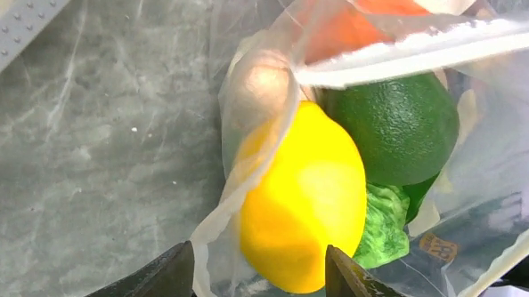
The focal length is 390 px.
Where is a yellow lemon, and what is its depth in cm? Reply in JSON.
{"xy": [304, 204], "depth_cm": 15.7}
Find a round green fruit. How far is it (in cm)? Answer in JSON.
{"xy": [388, 124], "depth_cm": 18.3}
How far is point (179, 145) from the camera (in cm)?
26.7
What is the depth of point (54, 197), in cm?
21.9
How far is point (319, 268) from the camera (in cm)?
16.5
